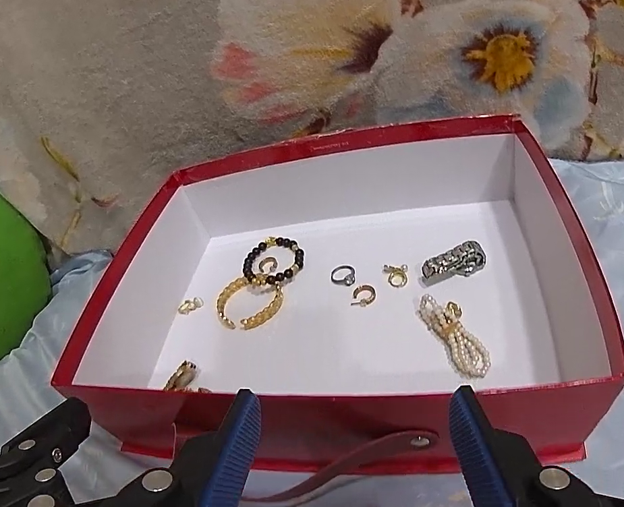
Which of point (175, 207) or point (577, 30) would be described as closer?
point (577, 30)

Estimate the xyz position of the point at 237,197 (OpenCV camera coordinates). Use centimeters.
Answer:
(-7.5, -5.6, 41.3)

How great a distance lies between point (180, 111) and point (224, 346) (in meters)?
0.238

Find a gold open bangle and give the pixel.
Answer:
[251, 305]

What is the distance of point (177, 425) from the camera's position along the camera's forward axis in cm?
21.8

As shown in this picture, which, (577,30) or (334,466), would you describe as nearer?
(334,466)

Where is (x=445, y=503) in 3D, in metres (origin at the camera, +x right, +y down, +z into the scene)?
(0.072, 0.138, 0.192)

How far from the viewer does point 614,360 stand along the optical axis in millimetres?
147

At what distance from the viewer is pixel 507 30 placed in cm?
29.8

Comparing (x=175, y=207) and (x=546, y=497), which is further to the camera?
(x=175, y=207)

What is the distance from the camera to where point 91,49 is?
0.338 metres

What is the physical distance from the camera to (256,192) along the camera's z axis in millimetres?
407

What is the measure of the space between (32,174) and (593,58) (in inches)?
25.02

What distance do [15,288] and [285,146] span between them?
0.399 meters

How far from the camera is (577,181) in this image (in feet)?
1.095

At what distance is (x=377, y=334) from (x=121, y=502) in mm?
249

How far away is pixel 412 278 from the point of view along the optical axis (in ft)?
1.075

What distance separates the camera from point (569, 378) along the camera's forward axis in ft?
0.699
